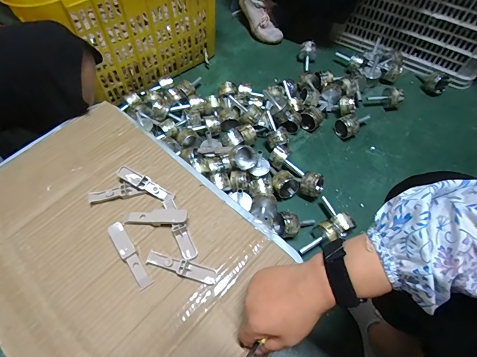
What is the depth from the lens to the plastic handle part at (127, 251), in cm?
42.0
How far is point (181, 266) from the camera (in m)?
0.410
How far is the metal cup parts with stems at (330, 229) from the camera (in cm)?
73.2
